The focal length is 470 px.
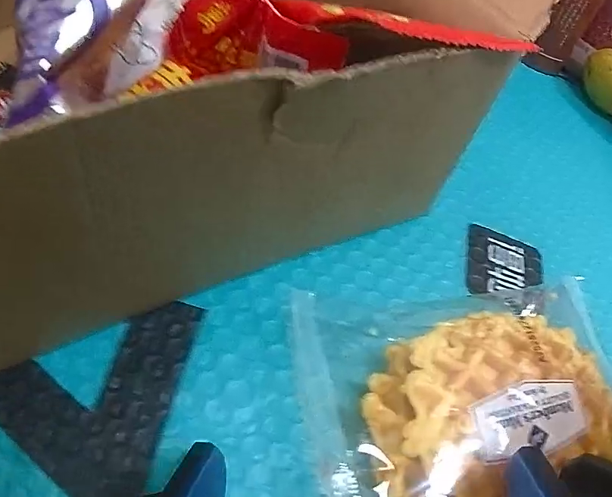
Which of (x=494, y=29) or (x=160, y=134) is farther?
(x=494, y=29)

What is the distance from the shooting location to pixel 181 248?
0.12 m

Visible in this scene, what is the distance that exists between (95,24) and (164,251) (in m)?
0.07

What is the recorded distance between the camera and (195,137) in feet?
0.29

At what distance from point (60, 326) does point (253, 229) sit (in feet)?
0.21

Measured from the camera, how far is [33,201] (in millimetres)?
78

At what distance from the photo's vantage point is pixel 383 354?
0.14 metres

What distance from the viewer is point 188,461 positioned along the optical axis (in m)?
0.10

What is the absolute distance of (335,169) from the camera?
0.12m

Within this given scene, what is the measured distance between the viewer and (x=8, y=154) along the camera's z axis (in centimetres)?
6.5

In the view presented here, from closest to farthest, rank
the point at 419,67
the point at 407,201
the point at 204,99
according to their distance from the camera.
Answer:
the point at 204,99 → the point at 419,67 → the point at 407,201

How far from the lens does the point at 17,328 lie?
109 millimetres

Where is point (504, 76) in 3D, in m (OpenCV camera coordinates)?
(0.060, -0.056, 0.129)

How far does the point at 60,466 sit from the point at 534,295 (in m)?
0.18

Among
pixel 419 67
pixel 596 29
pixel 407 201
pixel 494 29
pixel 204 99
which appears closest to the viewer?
pixel 204 99

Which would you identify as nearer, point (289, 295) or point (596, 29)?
point (289, 295)

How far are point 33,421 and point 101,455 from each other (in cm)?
2.5

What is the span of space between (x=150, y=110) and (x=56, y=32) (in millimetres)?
70

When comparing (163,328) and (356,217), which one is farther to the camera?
(356,217)

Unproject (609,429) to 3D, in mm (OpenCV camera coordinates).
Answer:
(97, 56, 118)

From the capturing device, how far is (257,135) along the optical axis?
9.7 centimetres

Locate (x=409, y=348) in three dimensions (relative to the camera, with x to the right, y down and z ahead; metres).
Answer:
(0.031, 0.030, 0.134)

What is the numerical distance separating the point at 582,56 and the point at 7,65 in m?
0.39
